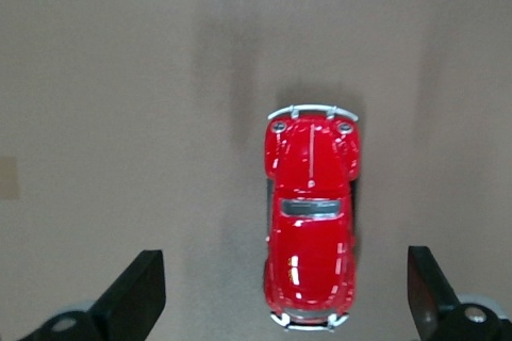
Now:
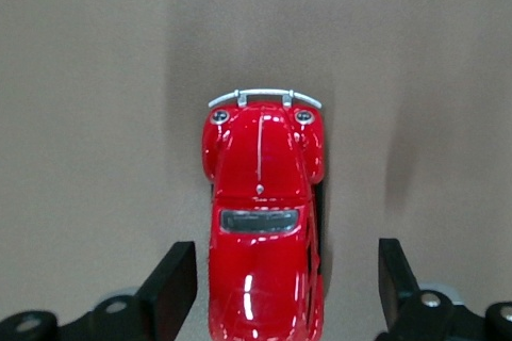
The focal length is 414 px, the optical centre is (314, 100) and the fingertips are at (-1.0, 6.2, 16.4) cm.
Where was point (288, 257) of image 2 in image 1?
[332, 237]
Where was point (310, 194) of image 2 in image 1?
[349, 188]
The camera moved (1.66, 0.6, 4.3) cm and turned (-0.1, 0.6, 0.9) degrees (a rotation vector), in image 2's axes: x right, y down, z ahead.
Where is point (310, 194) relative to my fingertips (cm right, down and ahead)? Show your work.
In image 1: (349, 188)
Lens distortion: small
With the camera's turn undone = (349, 188) rotated by (0.1, -0.6, -0.9) degrees = (346, 187)
Parallax in x = 346 - 310 = 36 px
Pixels from centre = 346 - 314 = 32 px
Depth = (focal length × move right - pixels from centre × move ahead) / parallax = (414 × 1.66 - 32 × 4.3) / 36 = (687.24 - 137.6) / 36 = 549.64 / 36 = 15.3 cm
Right of the camera = (x - centre x) × depth / focal length = (310 - 314) × 15.3 / 414 = -0.1 cm
Down from the camera = (y - centre y) × depth / focal length = (194 - 100) × 15.3 / 414 = 3.5 cm
From the fingertips = (right, down, depth) - fingertips = (-0.1, 3.5, 15.3) - (-1.0, 6.2, 16.4) = (0.9, -2.7, -1.1) cm
Between the fingers? no
